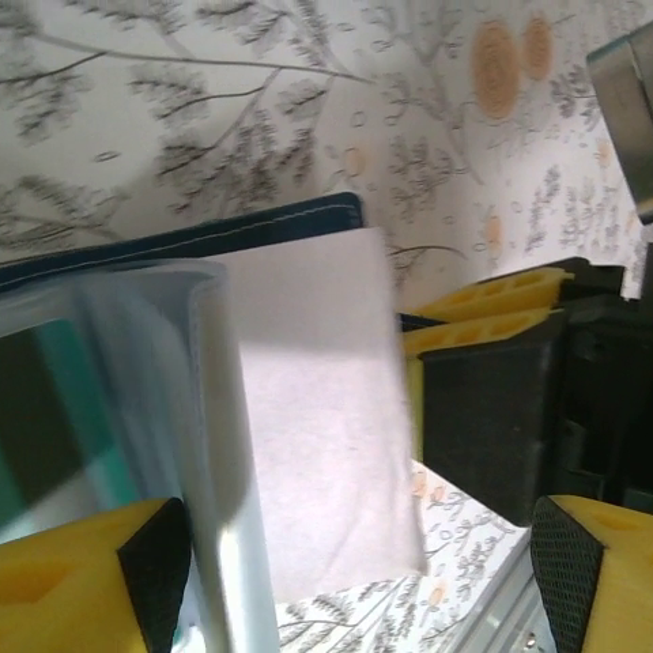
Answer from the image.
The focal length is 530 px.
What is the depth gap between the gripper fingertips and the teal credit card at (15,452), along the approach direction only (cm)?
1.5 cm
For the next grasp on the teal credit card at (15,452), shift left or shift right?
left
